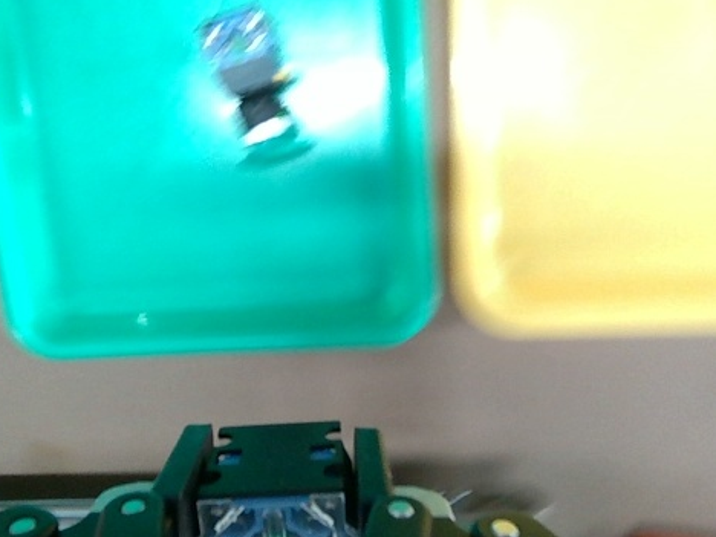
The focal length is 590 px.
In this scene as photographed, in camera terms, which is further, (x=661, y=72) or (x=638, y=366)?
(x=638, y=366)

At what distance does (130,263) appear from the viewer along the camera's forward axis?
35.4 cm

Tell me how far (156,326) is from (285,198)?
109 millimetres

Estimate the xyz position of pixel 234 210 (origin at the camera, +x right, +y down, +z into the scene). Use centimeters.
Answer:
(-7.3, -3.4, 34.5)

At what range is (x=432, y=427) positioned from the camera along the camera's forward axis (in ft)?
1.233

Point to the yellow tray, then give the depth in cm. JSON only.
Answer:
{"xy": [628, 107], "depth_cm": 32.7}

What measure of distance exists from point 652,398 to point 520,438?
0.082 metres

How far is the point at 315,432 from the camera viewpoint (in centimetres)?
15.7

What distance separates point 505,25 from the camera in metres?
0.317

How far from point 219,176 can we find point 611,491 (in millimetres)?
312

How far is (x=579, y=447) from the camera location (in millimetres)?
377

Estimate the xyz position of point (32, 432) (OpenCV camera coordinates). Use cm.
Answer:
(-21.6, 10.9, 38.3)

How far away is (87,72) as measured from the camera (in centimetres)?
32.7

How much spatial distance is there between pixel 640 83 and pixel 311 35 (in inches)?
7.10

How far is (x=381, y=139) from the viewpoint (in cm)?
33.2

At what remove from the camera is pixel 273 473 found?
14.0cm

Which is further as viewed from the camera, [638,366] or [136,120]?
[638,366]

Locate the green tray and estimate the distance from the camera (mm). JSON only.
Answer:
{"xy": [61, 184], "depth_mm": 343}

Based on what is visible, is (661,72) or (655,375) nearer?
(661,72)
